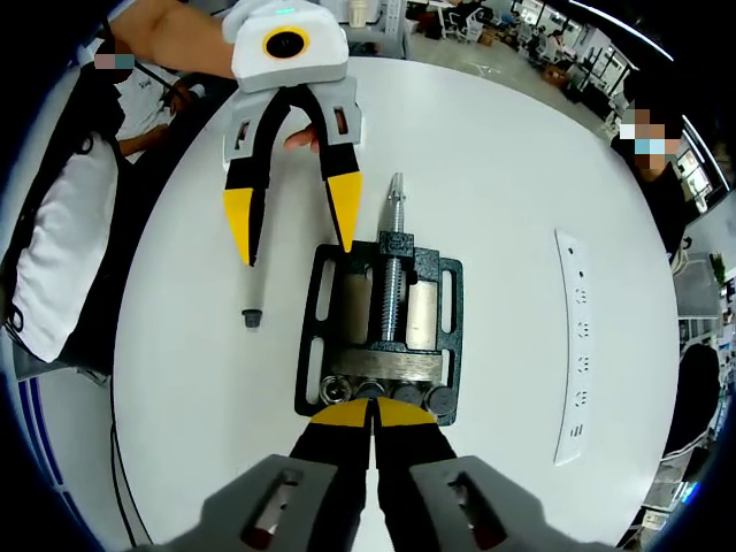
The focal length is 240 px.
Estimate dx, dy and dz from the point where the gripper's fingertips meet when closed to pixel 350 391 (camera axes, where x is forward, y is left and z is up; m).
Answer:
(0.020, 0.017, -0.007)

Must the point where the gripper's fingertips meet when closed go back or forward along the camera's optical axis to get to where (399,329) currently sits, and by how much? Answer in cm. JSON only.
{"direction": "forward", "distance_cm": 5.5}

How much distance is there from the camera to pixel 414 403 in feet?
0.441

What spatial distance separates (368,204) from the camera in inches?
9.62

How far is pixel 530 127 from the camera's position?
324mm

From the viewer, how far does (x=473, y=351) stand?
0.204m

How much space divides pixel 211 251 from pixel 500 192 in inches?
13.79

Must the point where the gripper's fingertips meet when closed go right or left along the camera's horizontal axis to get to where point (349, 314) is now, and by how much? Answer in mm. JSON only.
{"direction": "left", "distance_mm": 21}

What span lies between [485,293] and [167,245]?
0.375 metres

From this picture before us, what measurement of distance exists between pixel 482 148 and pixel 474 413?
0.335 metres

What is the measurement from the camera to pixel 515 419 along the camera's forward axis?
0.184 metres

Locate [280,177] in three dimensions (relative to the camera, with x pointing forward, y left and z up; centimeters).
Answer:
(25.3, 10.7, 12.7)

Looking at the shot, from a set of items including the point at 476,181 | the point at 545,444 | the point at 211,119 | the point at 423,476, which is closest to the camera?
the point at 423,476

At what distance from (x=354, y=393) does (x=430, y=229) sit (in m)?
0.172

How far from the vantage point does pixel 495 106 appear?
13.14 inches

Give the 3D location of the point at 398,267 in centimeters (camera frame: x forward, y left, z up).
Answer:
(18.5, -2.1, 1.4)

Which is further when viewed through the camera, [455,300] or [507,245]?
[507,245]

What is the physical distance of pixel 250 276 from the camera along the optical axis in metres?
0.217

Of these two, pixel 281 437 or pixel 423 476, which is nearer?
pixel 423 476

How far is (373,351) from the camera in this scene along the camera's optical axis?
160mm

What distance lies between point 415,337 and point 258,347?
0.138 metres

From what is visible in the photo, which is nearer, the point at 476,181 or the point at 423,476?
the point at 423,476

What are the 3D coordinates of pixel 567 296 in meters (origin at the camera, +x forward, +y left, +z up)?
(0.222, -0.236, -0.013)

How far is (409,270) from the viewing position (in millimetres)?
198

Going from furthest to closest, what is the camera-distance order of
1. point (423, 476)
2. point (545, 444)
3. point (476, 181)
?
point (476, 181), point (545, 444), point (423, 476)

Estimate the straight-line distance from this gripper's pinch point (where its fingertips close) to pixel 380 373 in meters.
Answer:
0.031

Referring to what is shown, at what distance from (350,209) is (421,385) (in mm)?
125
